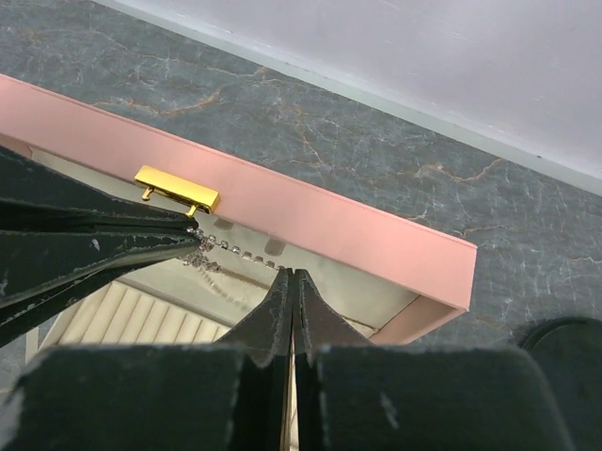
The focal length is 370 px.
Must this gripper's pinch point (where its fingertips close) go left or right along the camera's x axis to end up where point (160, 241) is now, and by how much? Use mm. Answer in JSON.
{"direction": "left", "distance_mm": 44}

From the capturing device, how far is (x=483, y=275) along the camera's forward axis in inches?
15.20

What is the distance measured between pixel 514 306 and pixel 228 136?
36.1cm

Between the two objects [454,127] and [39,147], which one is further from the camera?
[454,127]

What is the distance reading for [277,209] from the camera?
0.140 m

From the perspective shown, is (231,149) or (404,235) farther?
(231,149)

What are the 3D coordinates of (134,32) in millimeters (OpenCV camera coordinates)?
(-213, -250, 468)

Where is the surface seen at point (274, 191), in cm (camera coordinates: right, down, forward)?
(-1.0, -1.4, 14.3)

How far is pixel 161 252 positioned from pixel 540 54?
38.7cm

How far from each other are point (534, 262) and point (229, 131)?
1.211 ft

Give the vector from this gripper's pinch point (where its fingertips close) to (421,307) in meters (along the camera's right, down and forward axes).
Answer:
(0.059, 0.017, 0.023)

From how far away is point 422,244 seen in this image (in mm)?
139

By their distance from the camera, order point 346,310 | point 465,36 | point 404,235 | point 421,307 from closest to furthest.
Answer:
point 404,235 → point 421,307 → point 346,310 → point 465,36

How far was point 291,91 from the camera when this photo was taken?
0.448 meters

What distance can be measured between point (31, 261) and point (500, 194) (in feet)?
1.459

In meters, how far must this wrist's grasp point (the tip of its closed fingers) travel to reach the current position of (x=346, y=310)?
0.093

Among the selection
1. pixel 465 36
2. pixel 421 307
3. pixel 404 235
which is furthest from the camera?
pixel 465 36

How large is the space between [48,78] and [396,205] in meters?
0.443

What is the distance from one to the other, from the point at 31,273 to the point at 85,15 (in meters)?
0.535

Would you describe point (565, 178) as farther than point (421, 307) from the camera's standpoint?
Yes

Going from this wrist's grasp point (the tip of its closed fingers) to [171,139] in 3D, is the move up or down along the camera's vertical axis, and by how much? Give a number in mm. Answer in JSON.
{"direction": "up", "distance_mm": 56}

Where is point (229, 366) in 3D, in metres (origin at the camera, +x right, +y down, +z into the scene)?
(-0.006, 0.013, 0.033)

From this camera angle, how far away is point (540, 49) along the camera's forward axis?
0.336m

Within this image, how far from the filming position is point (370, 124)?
0.438m

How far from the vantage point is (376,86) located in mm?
449

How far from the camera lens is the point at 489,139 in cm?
44.1

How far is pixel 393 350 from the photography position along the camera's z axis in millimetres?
34
